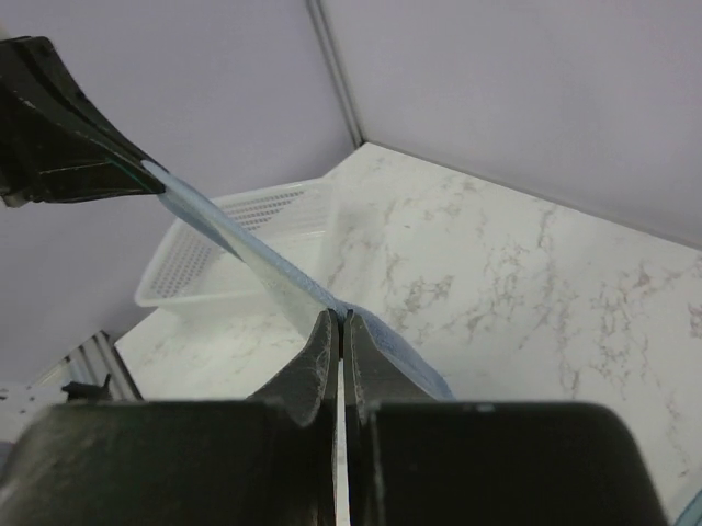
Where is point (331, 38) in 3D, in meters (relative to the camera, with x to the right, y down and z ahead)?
(-0.036, -0.474, 0.896)

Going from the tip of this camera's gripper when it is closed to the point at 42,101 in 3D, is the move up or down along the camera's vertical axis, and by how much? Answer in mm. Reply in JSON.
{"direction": "up", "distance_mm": 123}

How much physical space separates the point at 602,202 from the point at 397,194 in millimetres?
361

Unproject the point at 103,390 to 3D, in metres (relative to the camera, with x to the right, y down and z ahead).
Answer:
(-0.351, 0.181, 0.608)

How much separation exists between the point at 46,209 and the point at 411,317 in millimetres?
631

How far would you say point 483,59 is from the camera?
0.666 m

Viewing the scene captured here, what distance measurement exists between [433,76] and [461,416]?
2.687ft

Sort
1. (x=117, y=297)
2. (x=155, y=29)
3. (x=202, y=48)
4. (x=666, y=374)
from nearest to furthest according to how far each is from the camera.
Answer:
(x=666, y=374), (x=155, y=29), (x=202, y=48), (x=117, y=297)

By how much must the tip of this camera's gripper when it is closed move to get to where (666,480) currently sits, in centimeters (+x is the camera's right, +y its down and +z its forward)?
(32.2, 19.8, 27.9)

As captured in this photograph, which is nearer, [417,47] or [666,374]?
[666,374]

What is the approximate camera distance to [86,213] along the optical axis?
75.6 centimetres

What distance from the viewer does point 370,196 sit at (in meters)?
0.885

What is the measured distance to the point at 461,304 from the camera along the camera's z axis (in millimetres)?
643

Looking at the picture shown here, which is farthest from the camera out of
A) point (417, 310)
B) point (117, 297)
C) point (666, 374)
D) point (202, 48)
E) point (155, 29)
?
point (117, 297)

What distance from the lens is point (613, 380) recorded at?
0.506 metres

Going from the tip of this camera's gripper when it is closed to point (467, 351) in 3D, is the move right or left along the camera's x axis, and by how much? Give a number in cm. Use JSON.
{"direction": "right", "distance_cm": 16.6}

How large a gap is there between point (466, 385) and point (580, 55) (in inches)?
17.96

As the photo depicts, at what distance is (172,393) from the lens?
69.4 centimetres

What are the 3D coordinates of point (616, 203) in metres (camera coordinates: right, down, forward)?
(0.411, -0.093, 0.651)

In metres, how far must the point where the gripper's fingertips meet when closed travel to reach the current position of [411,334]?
0.501

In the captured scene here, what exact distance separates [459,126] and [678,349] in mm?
497

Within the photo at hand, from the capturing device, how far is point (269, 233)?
0.888 m

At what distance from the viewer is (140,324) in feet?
2.729

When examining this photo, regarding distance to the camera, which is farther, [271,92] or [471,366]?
[271,92]

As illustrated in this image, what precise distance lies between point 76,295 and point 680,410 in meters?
0.947

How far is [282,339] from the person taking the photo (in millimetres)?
703

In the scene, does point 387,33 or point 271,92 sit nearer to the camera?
point 387,33
